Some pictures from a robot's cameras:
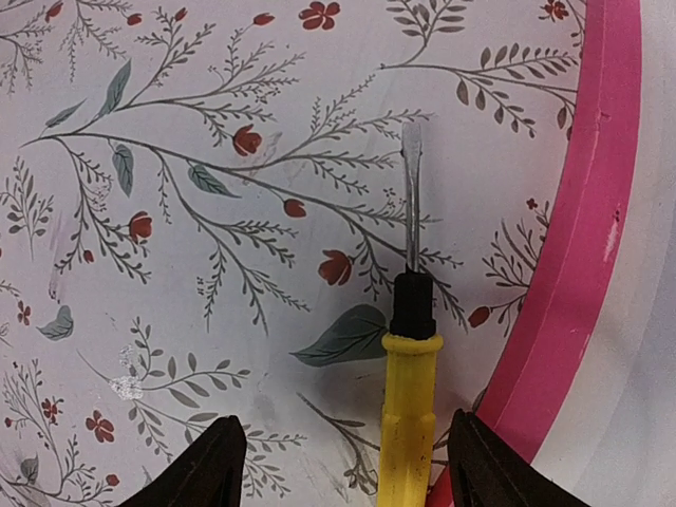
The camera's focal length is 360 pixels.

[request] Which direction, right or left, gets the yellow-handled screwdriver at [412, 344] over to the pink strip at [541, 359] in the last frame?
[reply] Right
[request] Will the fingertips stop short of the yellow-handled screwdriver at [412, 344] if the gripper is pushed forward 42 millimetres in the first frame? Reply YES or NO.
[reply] NO
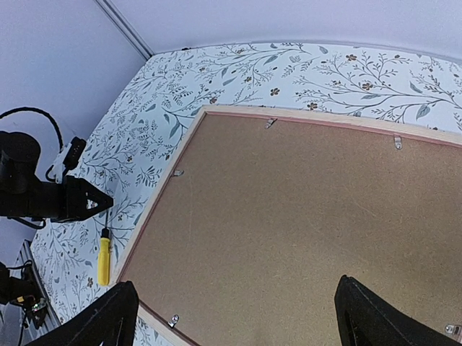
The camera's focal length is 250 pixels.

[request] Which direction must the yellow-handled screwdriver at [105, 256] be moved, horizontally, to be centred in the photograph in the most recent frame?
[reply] Right
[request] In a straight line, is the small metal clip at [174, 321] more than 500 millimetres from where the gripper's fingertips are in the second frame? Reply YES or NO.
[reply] NO
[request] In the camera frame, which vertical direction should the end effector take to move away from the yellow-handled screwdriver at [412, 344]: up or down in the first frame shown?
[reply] Down
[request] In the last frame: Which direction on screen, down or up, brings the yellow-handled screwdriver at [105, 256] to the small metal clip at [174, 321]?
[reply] Down
